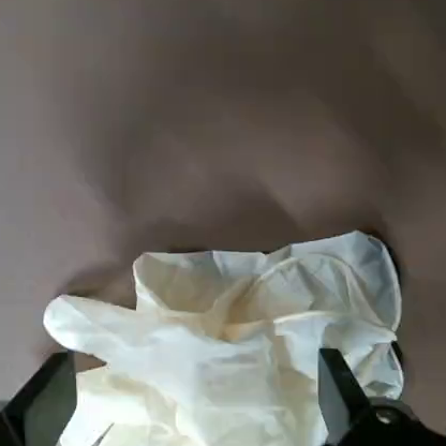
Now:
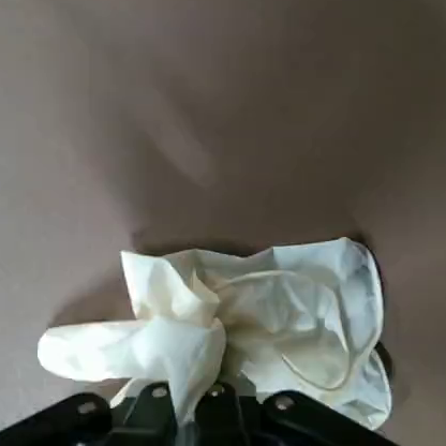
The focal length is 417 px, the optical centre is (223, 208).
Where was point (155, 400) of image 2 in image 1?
on the gripper
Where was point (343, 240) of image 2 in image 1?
[357, 234]
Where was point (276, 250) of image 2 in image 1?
[293, 246]
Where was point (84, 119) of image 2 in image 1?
[126, 135]
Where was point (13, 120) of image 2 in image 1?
[66, 138]
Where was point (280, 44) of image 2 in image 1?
[294, 67]
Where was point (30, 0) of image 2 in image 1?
[81, 37]
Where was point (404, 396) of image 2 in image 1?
[415, 378]
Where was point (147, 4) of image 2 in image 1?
[179, 37]
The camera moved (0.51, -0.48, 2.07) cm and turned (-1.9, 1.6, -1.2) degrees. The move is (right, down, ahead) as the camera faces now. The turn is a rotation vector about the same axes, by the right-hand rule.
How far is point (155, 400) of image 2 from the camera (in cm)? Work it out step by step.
In image 1: it moves with the camera, so can't triangulate
Depth: about 10.5 cm
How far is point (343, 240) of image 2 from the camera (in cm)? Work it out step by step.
In image 1: (357, 234)
Lens distortion: small
With the camera's turn undone = (357, 234) rotated by (1.9, -1.6, 1.2) degrees = (344, 223)
Parallax in y = 223 - 240 = -17 px
Pixels from centre = 223 - 208 = 15 px
Depth = (focal length * move down - pixels from centre * move ahead) / parallax = (417 * (-0.48) - 15 * 2.07) / (-17) = (-200.16 - 31.05) / (-17) = -231.21 / (-17) = 13.6 cm
